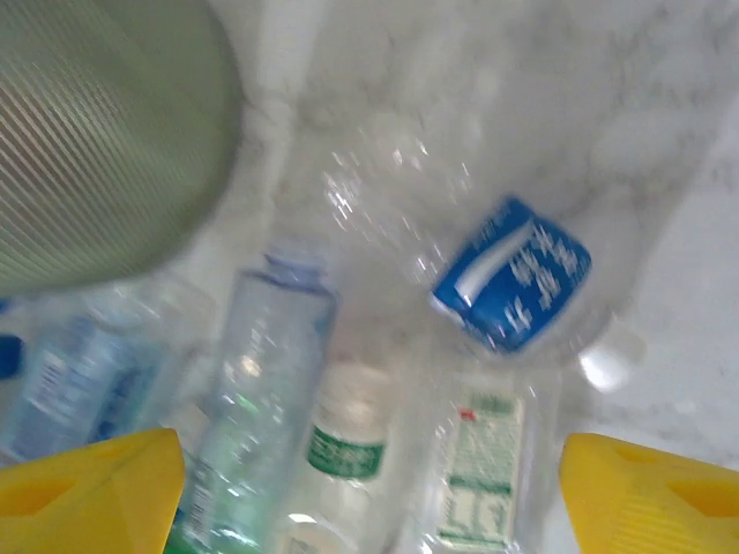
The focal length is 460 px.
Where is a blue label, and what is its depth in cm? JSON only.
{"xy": [522, 268], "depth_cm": 18.0}
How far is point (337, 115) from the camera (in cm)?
25.9
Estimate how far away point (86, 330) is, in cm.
25.2
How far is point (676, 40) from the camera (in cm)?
21.9
